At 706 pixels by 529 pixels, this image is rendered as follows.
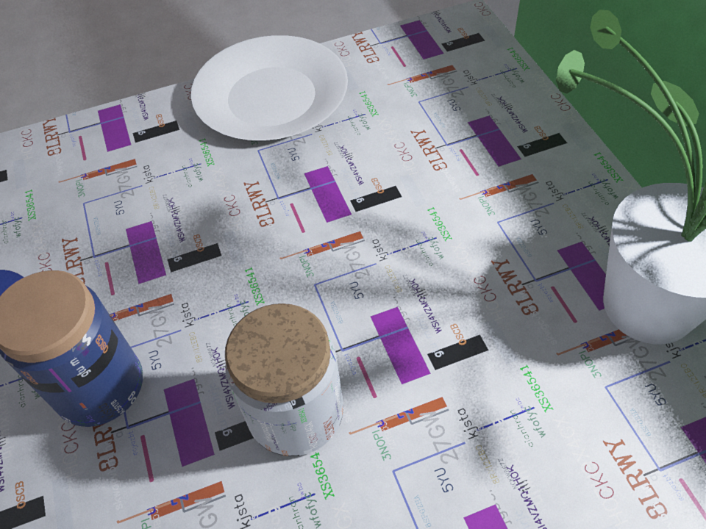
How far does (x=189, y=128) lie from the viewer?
78.7 cm

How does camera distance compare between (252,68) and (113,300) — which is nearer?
(113,300)

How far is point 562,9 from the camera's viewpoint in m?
0.85

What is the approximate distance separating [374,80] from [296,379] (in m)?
0.46

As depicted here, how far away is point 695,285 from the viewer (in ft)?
1.69

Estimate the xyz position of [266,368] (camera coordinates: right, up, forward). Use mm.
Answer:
(-60, -72, 480)

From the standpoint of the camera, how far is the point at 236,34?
2.00 metres

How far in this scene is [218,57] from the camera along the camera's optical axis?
2.718ft

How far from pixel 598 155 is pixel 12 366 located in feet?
1.92

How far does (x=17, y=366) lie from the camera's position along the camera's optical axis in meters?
0.50

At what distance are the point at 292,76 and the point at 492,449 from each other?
1.620ft

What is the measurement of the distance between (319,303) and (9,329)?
26.0 centimetres

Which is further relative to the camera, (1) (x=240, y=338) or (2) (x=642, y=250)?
(2) (x=642, y=250)

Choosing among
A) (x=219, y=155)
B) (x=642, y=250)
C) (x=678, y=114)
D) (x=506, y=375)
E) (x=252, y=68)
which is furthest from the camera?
(x=252, y=68)

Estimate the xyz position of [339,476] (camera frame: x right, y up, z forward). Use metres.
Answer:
(-0.011, -0.167, 0.548)

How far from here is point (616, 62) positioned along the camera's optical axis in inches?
30.94

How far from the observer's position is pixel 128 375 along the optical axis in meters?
0.57
